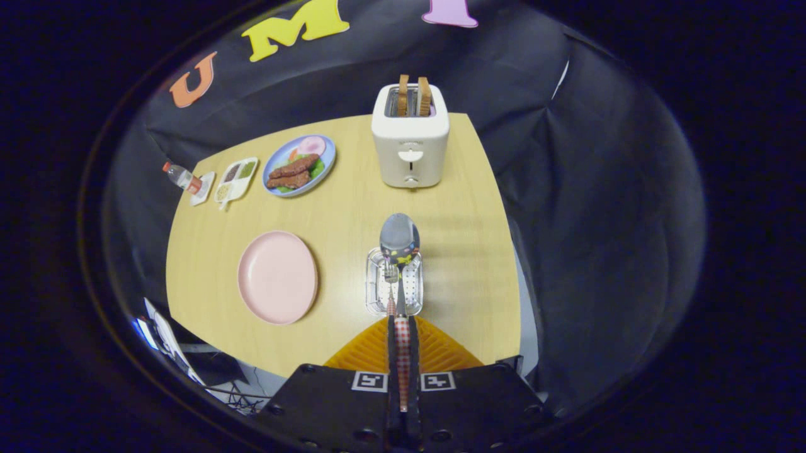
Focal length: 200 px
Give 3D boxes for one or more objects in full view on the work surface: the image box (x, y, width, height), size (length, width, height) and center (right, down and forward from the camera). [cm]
1. white toaster: [371, 84, 79, 104]; [22.8, 12.3, 17.5]; [1.0, -20.9, 37.9] cm
2. pink plate: [237, 231, 80, 94]; [21.9, 20.7, 1.7]; [-26.6, 11.8, 34.1] cm

